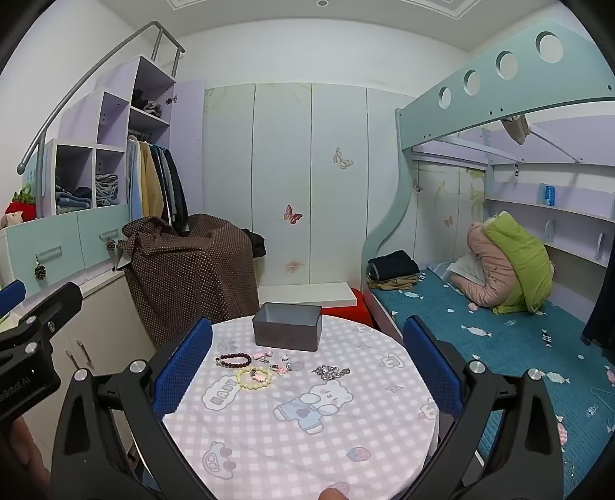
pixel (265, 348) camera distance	0.495 m.
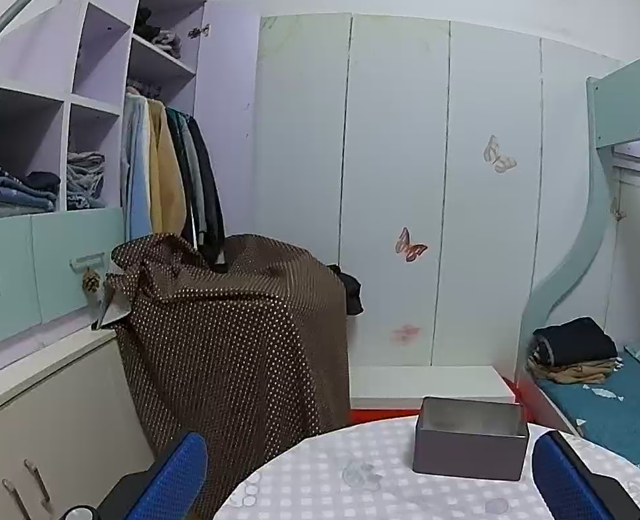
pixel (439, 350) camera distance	1.585 m.
